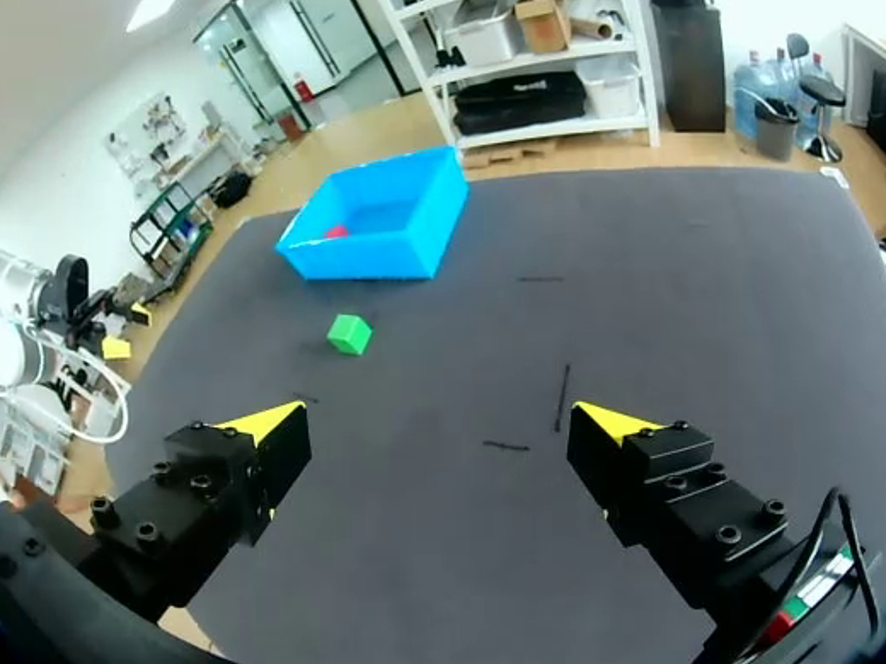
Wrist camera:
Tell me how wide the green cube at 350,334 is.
Probably around 1.8 in.

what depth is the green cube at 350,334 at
I'd estimate 14.1 in.

